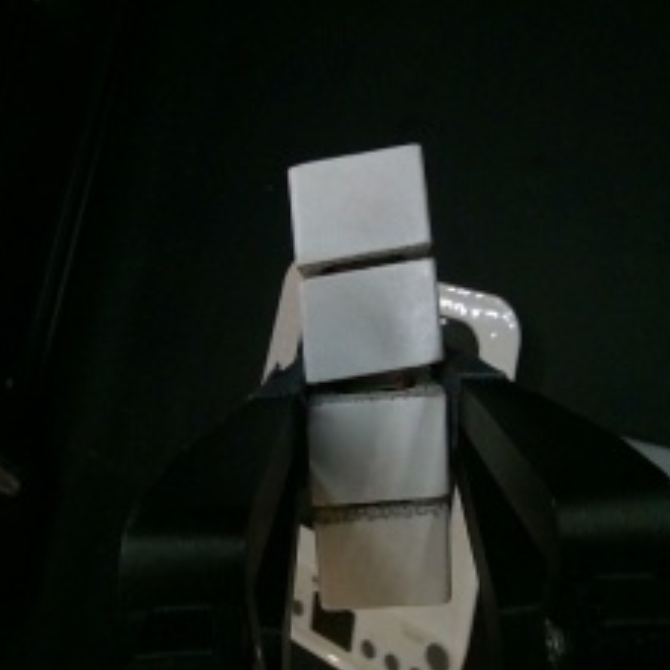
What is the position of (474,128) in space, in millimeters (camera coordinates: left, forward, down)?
(-89, 300, -99)

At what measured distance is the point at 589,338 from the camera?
0.26 meters

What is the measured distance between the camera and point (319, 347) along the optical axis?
12.0 cm

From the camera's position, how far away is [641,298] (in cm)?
25.0

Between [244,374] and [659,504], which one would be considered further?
[244,374]

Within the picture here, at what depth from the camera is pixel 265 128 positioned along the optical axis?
36.3 cm

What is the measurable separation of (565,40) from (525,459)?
0.28m

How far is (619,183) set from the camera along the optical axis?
0.26 metres

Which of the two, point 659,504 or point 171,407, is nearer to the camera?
point 659,504

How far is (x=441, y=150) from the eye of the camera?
1.006ft

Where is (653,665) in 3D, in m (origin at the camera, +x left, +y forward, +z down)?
(-0.043, 0.064, 0.034)

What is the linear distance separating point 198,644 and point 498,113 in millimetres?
292

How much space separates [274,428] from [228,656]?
0.04 meters

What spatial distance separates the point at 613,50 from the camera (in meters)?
0.27

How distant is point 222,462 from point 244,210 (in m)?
0.29

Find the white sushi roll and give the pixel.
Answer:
(371, 353)

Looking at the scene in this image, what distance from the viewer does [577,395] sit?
0.847ft
